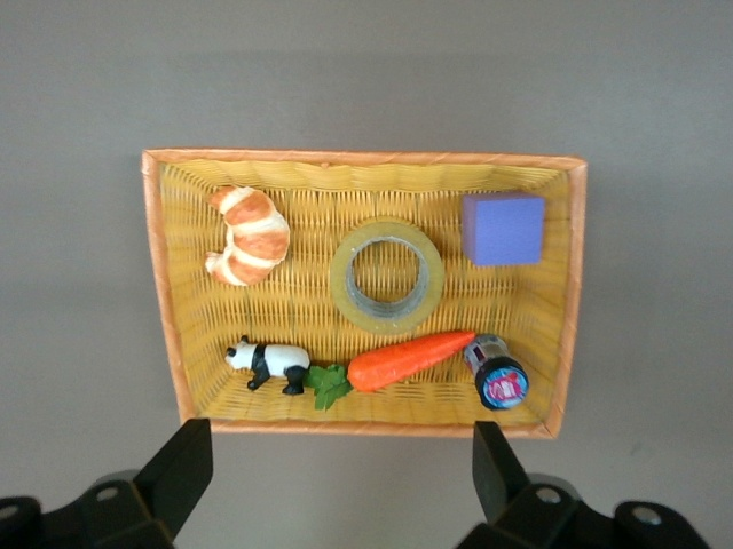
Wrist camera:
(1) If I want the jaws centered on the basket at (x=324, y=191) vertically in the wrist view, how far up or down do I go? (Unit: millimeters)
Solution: up: 126
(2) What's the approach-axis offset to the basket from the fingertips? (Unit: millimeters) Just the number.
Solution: 301
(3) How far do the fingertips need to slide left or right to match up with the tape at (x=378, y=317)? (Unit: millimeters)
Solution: right: 18
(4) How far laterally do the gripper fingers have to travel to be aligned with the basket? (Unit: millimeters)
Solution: left: 37
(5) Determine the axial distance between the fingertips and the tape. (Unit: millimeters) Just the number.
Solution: 278
